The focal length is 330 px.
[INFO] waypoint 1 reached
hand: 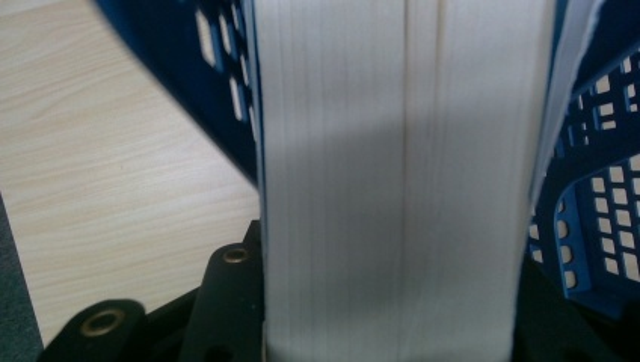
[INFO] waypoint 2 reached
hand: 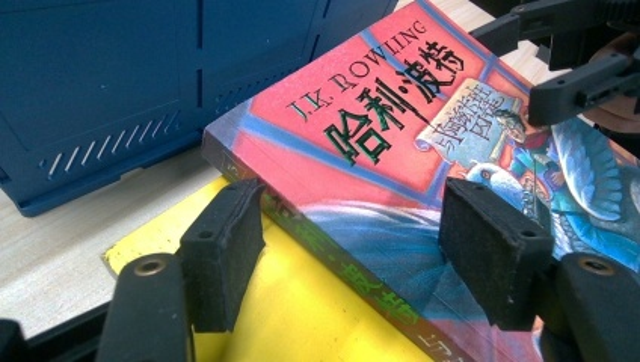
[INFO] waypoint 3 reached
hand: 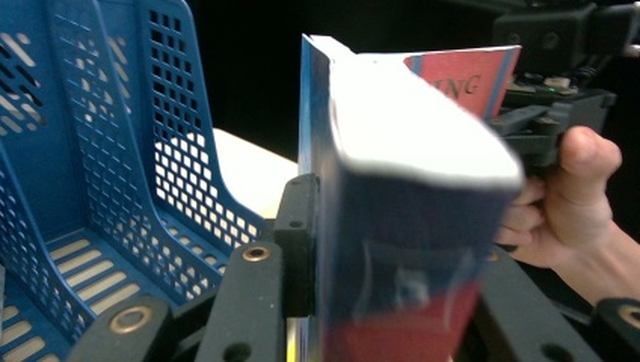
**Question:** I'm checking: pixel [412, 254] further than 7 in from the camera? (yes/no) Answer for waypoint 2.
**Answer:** no

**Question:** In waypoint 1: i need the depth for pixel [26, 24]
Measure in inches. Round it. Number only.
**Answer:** 12

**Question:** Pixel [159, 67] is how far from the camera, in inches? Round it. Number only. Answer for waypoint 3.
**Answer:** 14

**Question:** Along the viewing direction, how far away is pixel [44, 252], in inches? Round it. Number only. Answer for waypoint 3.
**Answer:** 9

